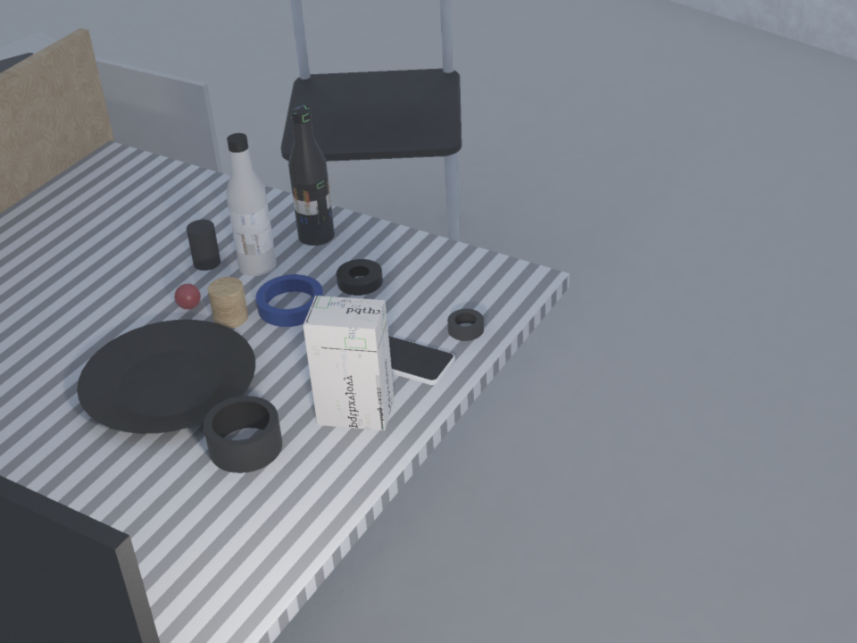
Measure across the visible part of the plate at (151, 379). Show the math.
True span ≈ 24.8 cm
Endpoints: (79, 398), (254, 354)
Span in the image = √((254 - 79)² + (398 - 354)²) = 180 px
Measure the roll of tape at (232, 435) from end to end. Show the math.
True span ≈ 9.5 cm
Endpoints: (206, 440), (279, 428)
Span in the image = √((279 - 206)² + (440 - 428)²) = 74 px
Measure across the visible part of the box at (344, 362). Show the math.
True span ≈ 10.6 cm
Endpoints: (309, 366), (390, 359)
Span in the image = √((390 - 309)² + (366 - 359)²) = 81 px
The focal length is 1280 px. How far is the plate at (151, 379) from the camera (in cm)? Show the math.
Depth = focal length · true span / span in the image = 1280 · 24.8 / 180 = 176.4 cm
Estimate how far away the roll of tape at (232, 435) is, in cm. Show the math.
Depth = focal length · true span / span in the image = 1280 · 9.5 / 74 = 164.3 cm
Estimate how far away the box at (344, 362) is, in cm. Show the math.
Depth = focal length · true span / span in the image = 1280 · 10.6 / 81 = 167.5 cm
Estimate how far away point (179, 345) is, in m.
1.881
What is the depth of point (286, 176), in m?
3.895
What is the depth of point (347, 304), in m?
1.660
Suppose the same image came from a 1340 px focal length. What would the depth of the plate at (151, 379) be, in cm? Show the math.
Depth = focal length · true span / span in the image = 1340 · 24.8 / 180 = 184.6 cm
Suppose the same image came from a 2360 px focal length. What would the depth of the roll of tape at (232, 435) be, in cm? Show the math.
Depth = focal length · true span / span in the image = 2360 · 9.5 / 74 = 303.0 cm
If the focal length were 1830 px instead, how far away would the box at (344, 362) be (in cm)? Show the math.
Depth = focal length · true span / span in the image = 1830 · 10.6 / 81 = 239.5 cm
